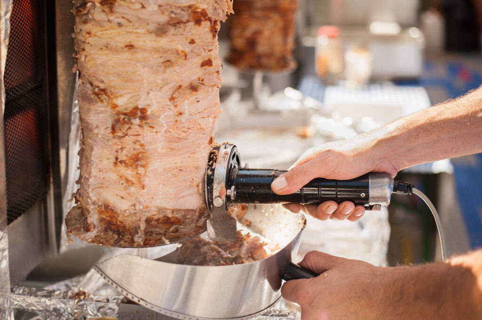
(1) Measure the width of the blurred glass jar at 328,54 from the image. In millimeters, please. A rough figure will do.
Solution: That'd be about 96 mm.
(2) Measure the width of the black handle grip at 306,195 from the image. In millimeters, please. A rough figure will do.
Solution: That'd be about 35 mm.
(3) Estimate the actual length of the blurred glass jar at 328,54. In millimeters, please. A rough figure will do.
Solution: Estimated 200 mm.
